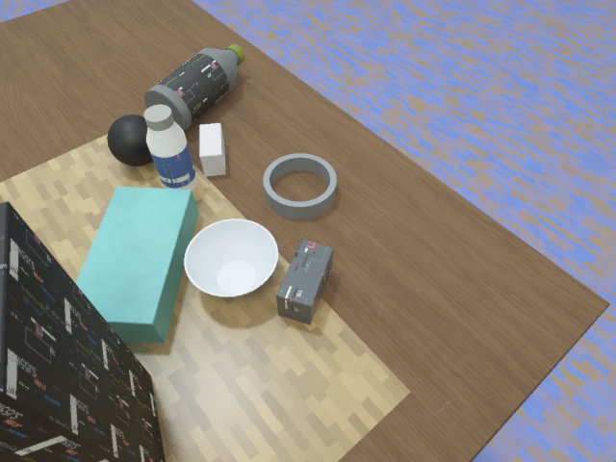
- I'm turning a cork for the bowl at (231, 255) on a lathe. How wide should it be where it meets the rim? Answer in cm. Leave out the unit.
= 9.3
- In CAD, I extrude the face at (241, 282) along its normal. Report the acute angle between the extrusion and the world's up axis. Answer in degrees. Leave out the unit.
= 0
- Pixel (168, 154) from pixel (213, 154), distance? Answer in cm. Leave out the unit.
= 6.4
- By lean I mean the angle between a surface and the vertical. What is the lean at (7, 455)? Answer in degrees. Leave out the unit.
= 0
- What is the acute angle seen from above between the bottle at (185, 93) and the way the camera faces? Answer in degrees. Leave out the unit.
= 30
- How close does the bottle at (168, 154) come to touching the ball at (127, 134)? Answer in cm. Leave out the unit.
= 1.9
